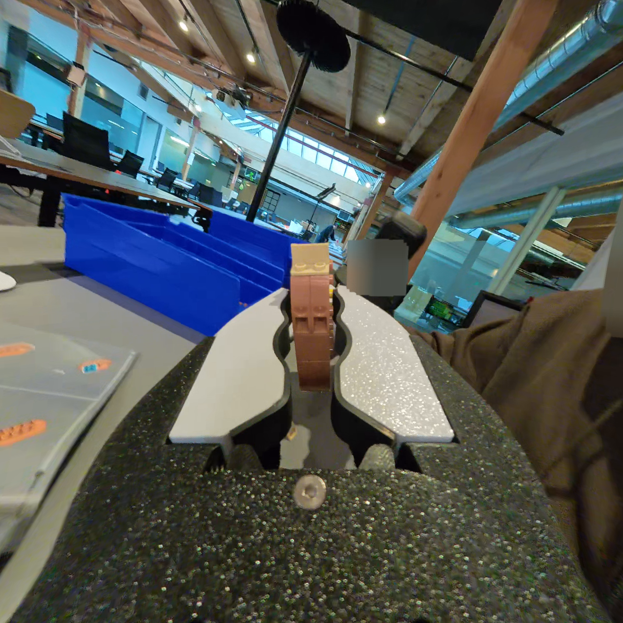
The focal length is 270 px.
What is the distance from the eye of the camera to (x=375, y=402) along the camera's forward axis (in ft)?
0.23

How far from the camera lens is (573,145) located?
259.1 cm

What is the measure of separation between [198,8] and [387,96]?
292.0cm

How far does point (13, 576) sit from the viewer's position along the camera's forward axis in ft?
0.41

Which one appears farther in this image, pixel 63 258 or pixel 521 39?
pixel 521 39

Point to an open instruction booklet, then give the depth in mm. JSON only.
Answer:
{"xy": [46, 388], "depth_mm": 204}

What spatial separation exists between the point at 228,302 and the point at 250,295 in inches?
8.06

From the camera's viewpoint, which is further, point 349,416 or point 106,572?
point 349,416

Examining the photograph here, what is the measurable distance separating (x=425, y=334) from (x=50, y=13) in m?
8.48

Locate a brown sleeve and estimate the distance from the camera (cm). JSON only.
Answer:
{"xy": [528, 370], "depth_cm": 29.3}

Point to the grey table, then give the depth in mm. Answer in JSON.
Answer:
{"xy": [98, 319], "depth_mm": 321}

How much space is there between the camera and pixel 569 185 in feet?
8.35

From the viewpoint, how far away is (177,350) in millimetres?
330

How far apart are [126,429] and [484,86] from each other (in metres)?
2.18

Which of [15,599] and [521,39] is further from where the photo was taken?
[521,39]

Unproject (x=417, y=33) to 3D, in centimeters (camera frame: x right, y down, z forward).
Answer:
(65.0, -172.2, 164.7)

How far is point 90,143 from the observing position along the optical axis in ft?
8.12

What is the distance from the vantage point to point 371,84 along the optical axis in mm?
4041

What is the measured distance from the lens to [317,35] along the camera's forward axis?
1.32 m

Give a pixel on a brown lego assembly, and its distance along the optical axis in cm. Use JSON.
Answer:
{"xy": [311, 329], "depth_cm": 11.5}

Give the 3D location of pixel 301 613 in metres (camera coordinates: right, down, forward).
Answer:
(-0.002, 0.042, 0.037)
